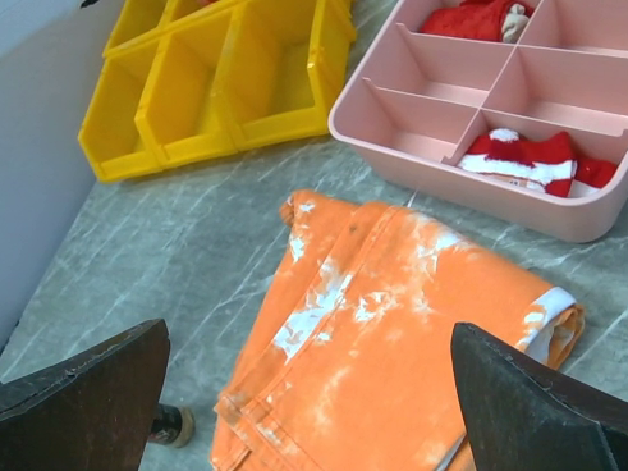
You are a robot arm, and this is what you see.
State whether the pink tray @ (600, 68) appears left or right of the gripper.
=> right
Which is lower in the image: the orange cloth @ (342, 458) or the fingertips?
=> the orange cloth @ (342, 458)
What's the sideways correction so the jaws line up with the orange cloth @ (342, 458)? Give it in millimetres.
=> 18 mm right
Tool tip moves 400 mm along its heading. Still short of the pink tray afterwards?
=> no
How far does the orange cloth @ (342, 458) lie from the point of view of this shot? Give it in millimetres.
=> 370 mm
